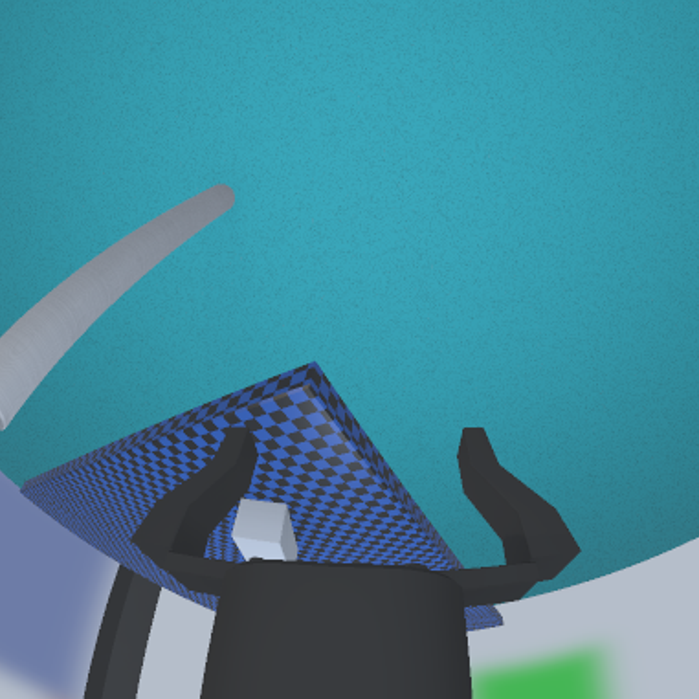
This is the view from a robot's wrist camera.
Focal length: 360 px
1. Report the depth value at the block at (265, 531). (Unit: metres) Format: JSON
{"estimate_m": 0.320}
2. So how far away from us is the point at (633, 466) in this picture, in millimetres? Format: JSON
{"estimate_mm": 1640}
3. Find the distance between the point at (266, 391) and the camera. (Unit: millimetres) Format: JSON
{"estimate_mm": 269}
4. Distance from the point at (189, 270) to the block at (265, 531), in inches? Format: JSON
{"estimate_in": 42.1}
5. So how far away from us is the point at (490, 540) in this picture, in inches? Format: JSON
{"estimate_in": 86.6}
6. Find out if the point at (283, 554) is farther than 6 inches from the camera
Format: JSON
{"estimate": true}
